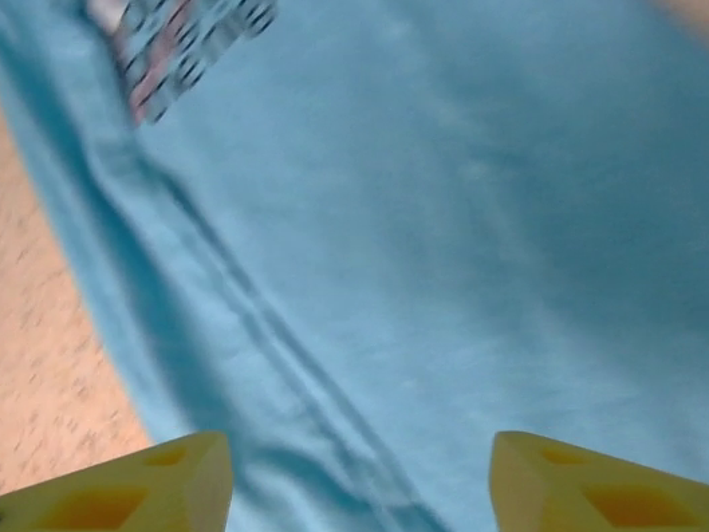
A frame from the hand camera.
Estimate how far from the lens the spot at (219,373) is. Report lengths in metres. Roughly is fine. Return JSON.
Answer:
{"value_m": 0.22}
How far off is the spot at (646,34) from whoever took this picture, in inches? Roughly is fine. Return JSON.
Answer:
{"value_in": 6}
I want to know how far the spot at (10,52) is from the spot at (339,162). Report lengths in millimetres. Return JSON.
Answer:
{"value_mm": 207}
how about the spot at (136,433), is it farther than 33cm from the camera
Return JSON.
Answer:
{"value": false}
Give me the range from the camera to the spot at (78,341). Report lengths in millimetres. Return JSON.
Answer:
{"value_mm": 248}
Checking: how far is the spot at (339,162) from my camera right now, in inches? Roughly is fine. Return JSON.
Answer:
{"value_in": 8}
